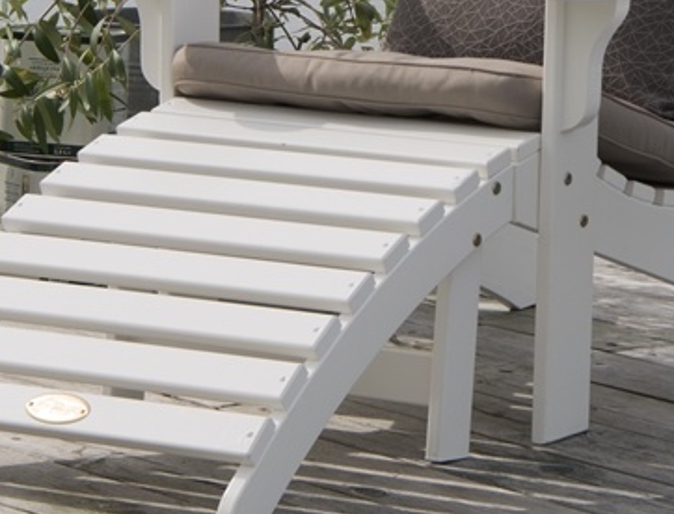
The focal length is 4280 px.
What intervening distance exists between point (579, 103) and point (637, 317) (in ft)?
5.04

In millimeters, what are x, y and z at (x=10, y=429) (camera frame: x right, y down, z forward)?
(-376, 198, 4921)

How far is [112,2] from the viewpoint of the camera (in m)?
7.15

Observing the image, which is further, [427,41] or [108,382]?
[427,41]

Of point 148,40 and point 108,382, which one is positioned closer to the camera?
point 108,382

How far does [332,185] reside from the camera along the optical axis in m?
5.27

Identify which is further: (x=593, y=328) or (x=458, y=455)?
(x=593, y=328)

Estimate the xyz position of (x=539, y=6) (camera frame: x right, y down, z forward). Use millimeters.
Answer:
(291, -360, 6168)

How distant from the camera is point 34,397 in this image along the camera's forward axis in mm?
5004

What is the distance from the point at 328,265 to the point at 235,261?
0.44 feet

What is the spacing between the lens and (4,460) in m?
5.31

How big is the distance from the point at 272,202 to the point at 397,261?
32 cm

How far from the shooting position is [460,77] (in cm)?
542

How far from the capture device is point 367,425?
572 centimetres

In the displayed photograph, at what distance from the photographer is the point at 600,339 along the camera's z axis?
6.58 m

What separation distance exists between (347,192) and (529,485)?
16.5 inches

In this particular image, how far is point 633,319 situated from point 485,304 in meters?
0.30

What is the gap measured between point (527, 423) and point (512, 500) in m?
0.64

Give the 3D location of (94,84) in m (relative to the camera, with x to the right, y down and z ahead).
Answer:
(-0.39, -0.27, 6.82)

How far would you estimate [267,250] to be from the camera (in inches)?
200

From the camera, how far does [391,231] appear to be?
506 cm
